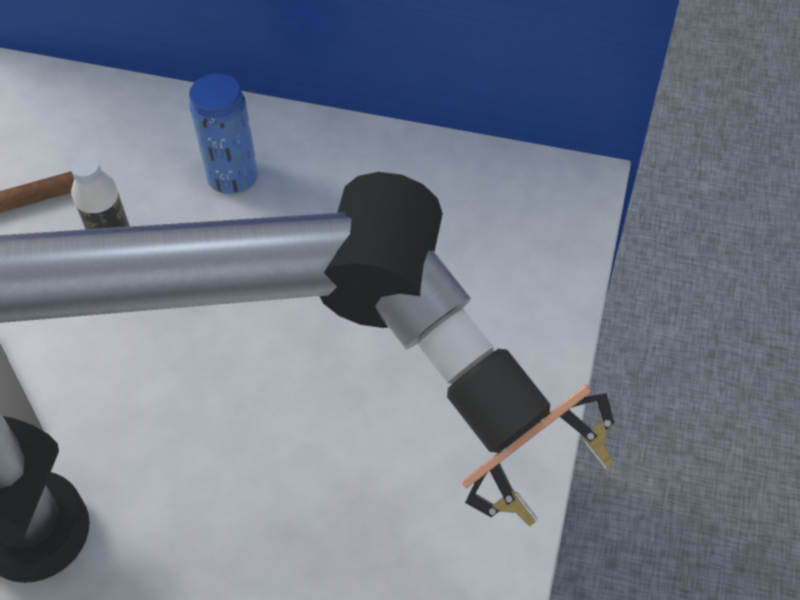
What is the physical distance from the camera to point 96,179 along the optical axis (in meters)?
1.177

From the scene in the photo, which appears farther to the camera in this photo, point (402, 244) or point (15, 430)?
point (15, 430)

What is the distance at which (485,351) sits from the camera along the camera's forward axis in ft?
2.559

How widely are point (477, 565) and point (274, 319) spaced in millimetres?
356

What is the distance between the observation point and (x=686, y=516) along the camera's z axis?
2.004 metres

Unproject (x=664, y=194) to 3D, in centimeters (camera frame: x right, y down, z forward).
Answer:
(59.6, -23.8, 244.8)

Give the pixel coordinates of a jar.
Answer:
(223,133)

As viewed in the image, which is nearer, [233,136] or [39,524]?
[39,524]

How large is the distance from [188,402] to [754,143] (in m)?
1.802

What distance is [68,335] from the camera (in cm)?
119.7

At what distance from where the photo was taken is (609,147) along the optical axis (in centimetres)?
132.4

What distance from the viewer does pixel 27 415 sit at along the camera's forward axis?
1.137 meters

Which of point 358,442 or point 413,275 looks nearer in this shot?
point 413,275

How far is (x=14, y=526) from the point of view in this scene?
3.054 ft

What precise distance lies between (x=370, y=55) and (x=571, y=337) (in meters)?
0.417

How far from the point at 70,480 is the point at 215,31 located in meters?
0.575

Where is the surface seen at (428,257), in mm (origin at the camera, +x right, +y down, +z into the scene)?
(21, -31, 789)

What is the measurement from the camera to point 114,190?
1.202 m
